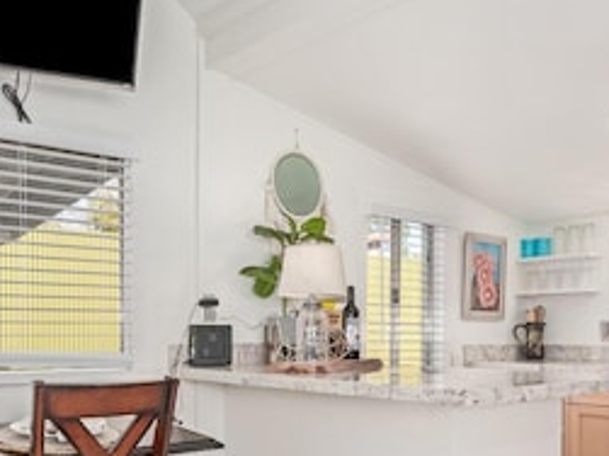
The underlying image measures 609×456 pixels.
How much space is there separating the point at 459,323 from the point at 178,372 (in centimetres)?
195

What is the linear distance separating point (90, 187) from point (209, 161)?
0.56m

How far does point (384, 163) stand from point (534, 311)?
4.83 feet

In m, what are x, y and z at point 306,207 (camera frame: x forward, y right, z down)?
(3.78, 0.00, -0.09)

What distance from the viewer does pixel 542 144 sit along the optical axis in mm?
3831

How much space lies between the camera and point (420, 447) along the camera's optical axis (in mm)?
2495

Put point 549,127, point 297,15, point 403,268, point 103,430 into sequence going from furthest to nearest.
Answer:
1. point 403,268
2. point 549,127
3. point 297,15
4. point 103,430

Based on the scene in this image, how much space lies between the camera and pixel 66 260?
3.05 m

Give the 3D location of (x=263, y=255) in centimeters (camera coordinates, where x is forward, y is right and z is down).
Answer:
(363, -20, 14)

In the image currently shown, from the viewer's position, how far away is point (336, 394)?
2690 mm

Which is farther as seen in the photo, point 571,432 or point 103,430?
point 571,432

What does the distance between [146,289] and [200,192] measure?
496 millimetres

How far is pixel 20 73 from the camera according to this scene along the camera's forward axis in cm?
294

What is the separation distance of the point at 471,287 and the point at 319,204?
129 cm

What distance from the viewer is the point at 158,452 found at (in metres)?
2.15

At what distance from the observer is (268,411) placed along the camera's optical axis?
3141 millimetres

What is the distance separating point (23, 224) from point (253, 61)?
3.91ft

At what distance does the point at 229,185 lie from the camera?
3531 millimetres

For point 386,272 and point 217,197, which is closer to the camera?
point 217,197

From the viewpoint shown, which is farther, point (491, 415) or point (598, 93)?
point (598, 93)

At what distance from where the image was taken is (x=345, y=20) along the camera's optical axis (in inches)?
120

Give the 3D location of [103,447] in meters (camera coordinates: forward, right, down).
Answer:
(2.09, -0.56, 0.61)

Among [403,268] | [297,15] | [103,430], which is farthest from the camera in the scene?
[403,268]
